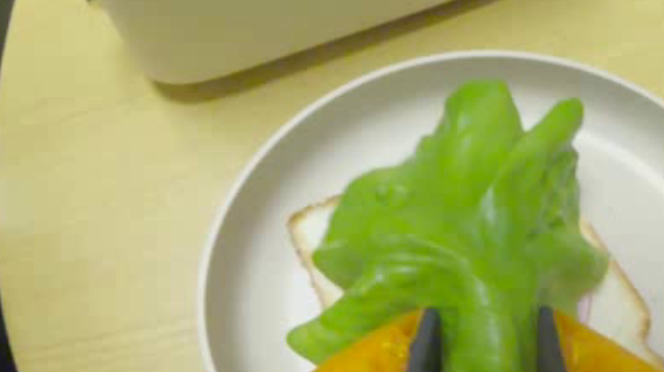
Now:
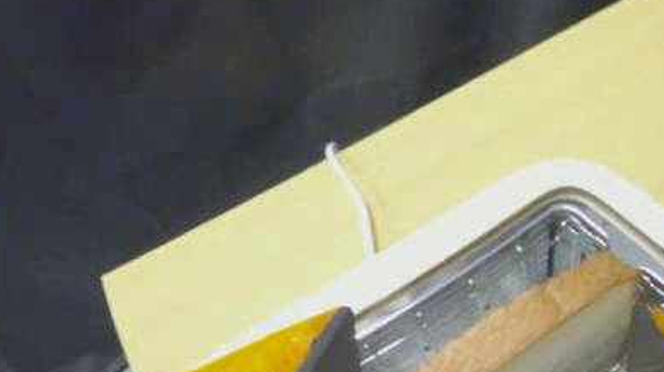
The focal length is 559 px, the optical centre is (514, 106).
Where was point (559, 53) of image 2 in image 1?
out of view
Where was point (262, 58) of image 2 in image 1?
out of view
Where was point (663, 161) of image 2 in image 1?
out of view
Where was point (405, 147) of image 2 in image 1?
out of view
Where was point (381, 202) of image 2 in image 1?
out of view
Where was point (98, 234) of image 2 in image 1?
out of view
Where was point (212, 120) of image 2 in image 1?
out of view
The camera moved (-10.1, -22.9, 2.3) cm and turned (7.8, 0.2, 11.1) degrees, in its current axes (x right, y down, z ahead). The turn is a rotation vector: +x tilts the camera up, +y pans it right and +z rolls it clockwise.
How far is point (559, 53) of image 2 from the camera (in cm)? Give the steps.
Match in image 1: out of view, so can't triangulate
Estimated depth ≈ 52.2 cm
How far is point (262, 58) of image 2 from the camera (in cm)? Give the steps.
Match in image 1: out of view, so can't triangulate
Estimated depth ≈ 59.4 cm
